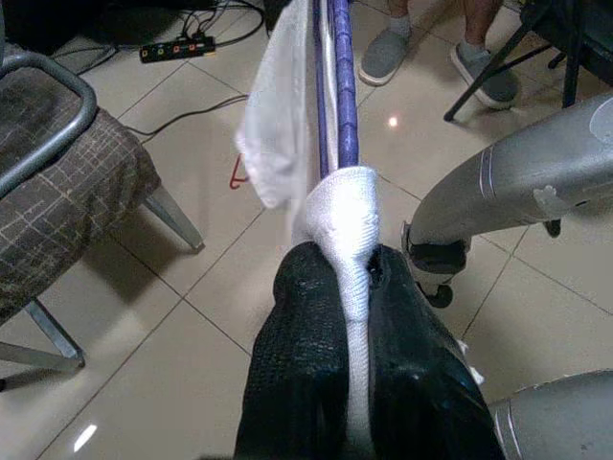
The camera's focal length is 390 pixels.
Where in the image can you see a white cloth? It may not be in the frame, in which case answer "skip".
347,220
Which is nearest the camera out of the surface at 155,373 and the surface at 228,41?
surface at 155,373
